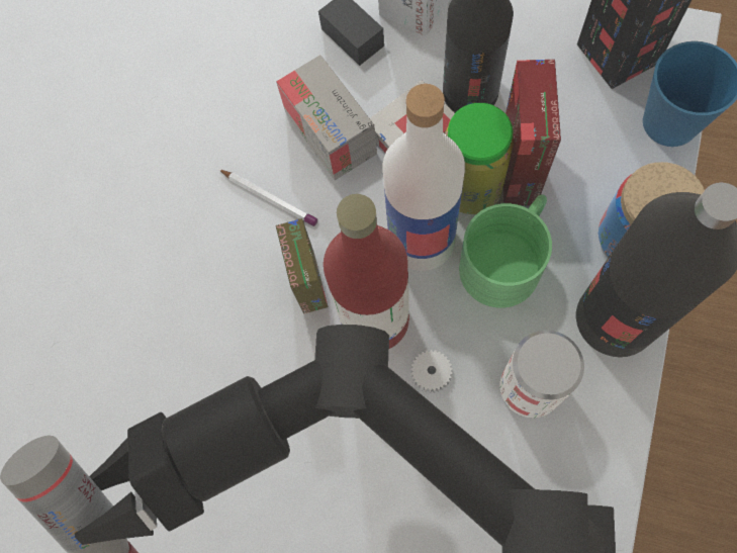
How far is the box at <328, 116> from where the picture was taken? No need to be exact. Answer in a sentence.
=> The image puts the box at <328, 116> at a depth of 0.87 m.
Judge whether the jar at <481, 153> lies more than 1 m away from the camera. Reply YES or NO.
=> NO
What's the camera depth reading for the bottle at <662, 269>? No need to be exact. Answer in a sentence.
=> The depth of the bottle at <662, 269> is 0.62 m.
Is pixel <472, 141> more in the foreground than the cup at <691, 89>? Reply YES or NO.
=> YES
